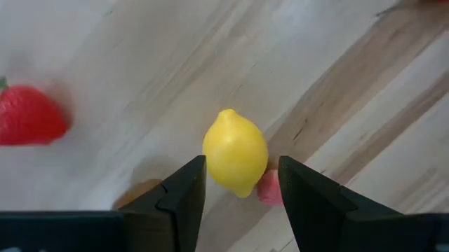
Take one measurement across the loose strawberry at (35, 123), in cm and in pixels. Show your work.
Actual span ≈ 3.6 cm
Edge pixels: (35, 87), (35, 144)
Span in pixels = 144 − 87 = 57 px
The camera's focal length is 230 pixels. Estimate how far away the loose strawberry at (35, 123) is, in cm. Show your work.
Depth = focal length × actual span / span in pixels = 230 × 3.6 / 57 = 14.5 cm
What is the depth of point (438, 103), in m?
0.181
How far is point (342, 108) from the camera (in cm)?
17.4
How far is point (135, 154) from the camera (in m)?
0.168
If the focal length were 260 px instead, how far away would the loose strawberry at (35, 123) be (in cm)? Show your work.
Depth = focal length × actual span / span in pixels = 260 × 3.6 / 57 = 16.4 cm
